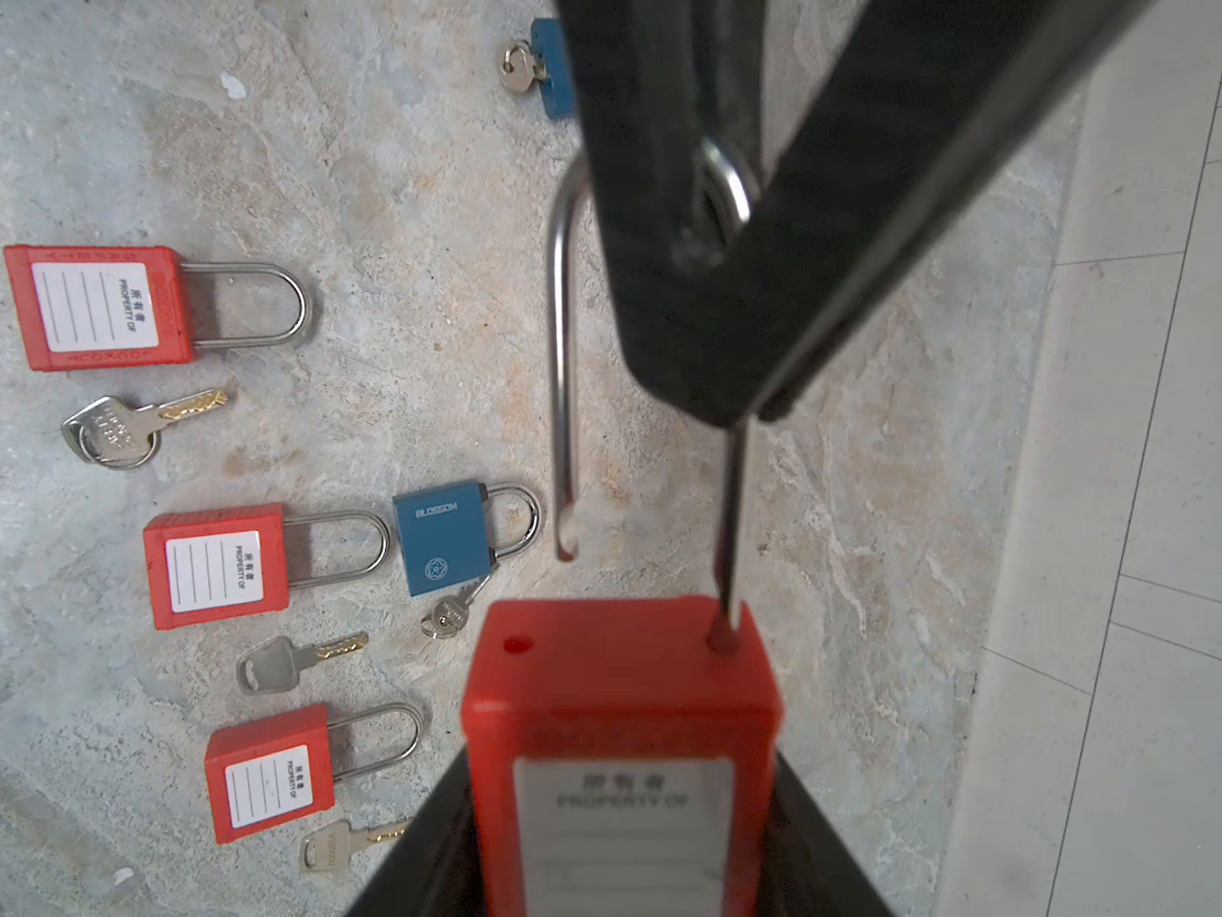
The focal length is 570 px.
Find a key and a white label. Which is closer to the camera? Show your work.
Key: at (269, 671), depth ≈ 25.4 cm
White label: at (625, 826), depth ≈ 7.2 cm
Depths: 7.2 < 25.4
Closer to the camera: white label
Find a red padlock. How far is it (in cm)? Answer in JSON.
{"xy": [104, 313], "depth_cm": 19.8}
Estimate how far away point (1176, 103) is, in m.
0.444
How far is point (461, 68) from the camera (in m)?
0.255
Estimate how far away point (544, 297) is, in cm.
28.7
